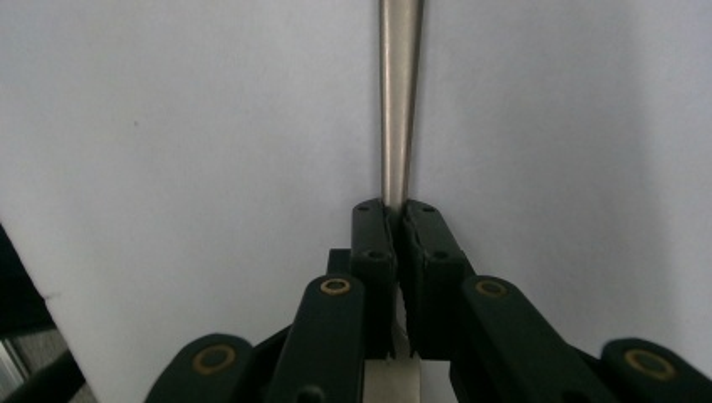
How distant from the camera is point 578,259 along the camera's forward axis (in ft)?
0.361

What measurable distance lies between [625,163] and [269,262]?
10.8cm

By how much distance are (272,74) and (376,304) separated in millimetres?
67

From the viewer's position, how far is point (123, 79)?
0.330 feet

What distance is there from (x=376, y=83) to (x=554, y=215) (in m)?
0.065

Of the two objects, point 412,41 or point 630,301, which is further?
point 630,301

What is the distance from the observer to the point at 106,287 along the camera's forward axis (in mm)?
113

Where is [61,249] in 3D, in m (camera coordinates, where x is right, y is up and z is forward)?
(-0.090, -0.014, 0.111)

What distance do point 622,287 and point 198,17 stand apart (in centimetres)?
14.7

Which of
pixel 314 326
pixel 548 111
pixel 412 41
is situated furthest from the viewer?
pixel 548 111

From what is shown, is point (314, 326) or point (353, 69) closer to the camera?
point (314, 326)

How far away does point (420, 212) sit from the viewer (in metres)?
0.090

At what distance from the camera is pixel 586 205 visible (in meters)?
0.107

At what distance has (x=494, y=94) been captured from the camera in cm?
10.1

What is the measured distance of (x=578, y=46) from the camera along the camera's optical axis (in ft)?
0.321

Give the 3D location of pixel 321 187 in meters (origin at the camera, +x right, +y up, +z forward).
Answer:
(-0.010, 0.005, 0.106)

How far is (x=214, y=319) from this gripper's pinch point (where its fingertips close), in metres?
0.061

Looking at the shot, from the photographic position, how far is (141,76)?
100 millimetres

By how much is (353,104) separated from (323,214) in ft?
0.107

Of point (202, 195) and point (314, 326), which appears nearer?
point (314, 326)

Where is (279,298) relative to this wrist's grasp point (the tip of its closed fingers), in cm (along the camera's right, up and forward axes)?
(-3.2, -2.1, 0.1)

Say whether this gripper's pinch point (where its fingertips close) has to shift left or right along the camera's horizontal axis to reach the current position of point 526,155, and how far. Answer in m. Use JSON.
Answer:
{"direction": "right", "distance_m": 0.040}

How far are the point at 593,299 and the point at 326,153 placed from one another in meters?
0.094

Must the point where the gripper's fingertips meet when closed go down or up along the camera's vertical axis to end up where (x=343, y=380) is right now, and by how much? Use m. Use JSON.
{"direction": "down", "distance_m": 0.016}

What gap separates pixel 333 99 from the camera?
10.1 centimetres

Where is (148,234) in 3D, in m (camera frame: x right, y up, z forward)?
(-0.062, -0.009, 0.110)

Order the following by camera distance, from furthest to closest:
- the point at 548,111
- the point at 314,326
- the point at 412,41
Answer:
the point at 548,111 > the point at 412,41 > the point at 314,326
